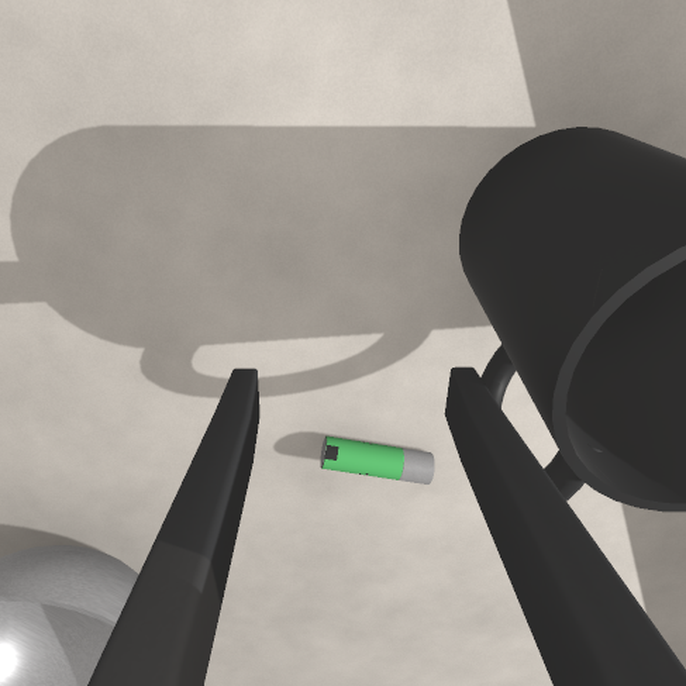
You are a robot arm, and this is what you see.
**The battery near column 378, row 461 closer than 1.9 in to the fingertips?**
no

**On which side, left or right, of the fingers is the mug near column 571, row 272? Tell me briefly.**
It's right for the mug near column 571, row 272.

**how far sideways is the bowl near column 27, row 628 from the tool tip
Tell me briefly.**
For the bowl near column 27, row 628: 6.7 in to the left.

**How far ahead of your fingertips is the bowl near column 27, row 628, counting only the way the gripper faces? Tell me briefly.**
The bowl near column 27, row 628 is 3.0 in ahead.

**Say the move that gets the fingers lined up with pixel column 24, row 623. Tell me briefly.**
Correction is 6.7 in to the left and 8.2 in down.

